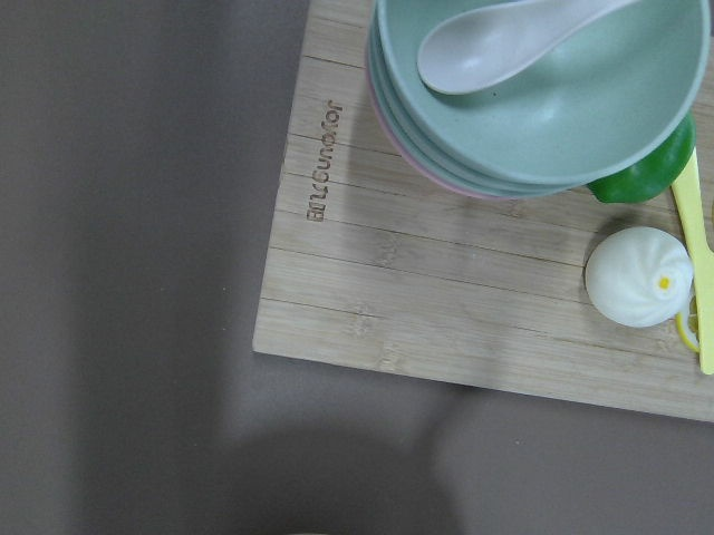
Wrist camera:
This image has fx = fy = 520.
How far from the camera would you say the spot at (690, 371) is (mm)?
334
Are the camera and the spot at (45, 245) separated by more than 200 mm?
Yes.
What is the direct line distance between the spot at (354, 185) and the spot at (591, 117) (mm)?
130
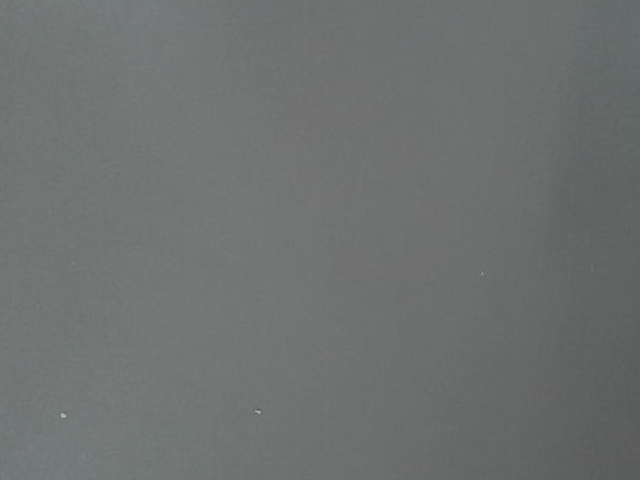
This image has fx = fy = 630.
How far from the camera would you say the spot at (532, 27) is (mm)?
369
Are the camera and the spot at (115, 71) separated by more than 200 mm?
Yes.
What is the direct line distance between the spot at (532, 27) and the spot at (115, 71) (mm)?
247
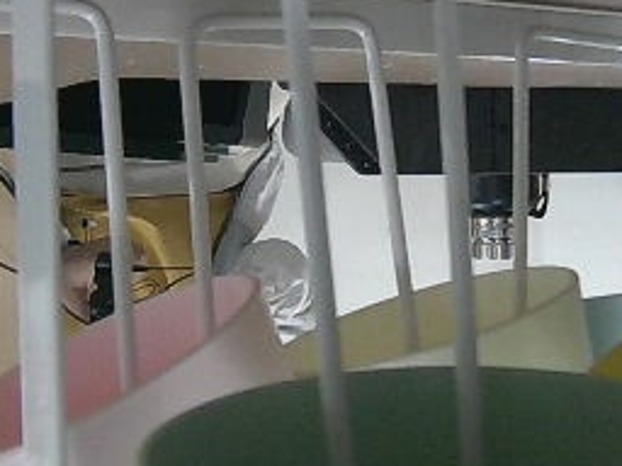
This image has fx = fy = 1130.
How far from the camera would you say the spot at (168, 27) is (mm)?
250
Are the camera and the spot at (577, 40) separated by more than 100 mm?
Yes.
What is the direct line distance between the spot at (477, 413) and the spot at (577, 40) (mm)?
142
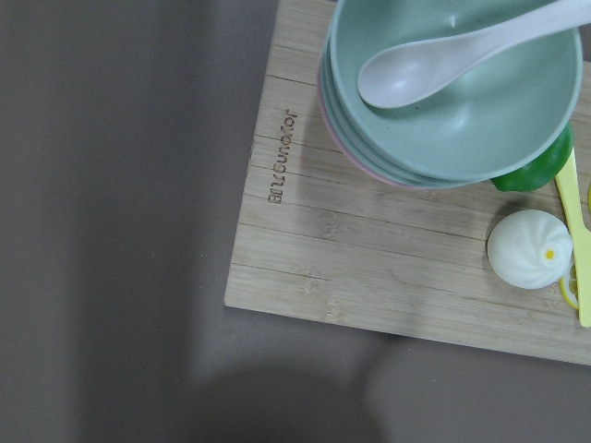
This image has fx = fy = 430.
How far from the camera would you say the spot at (284, 63) is (mm)?
315
Are the camera and the spot at (497, 44) separated by more than 190 mm?
Yes.
What is the direct line distance between the spot at (284, 63) and the spot at (517, 112) (mm)?
161
